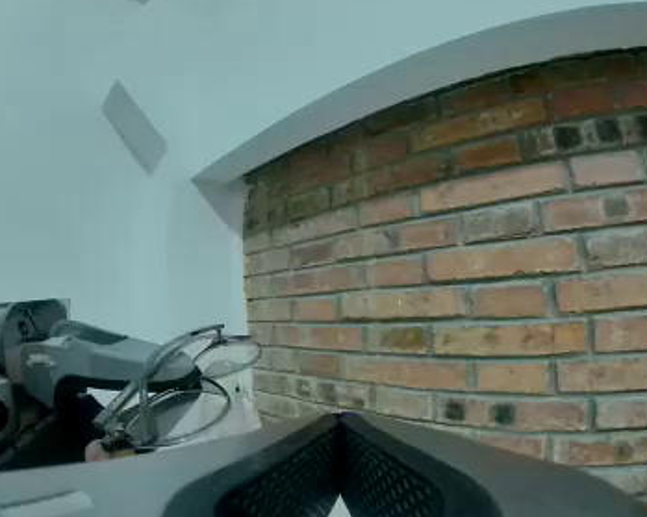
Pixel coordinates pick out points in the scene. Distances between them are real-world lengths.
Straight-line distance, point x=490, y=151 to point x=262, y=176: 56 cm.
In this image, the depth of point x=490, y=151 is roughly 40 cm.
The depth at point x=340, y=265 is 56 cm.
Looking through the camera, point x=336, y=306 is about 56 cm away.
From the viewpoint of this photo, point x=262, y=176 is 75 cm away.
Point x=134, y=214 lies at roughly 64 cm from the camera.
The range from the camera to point x=206, y=165 is 63 cm.
Point x=447, y=117 appears at a camera distance of 45 cm.
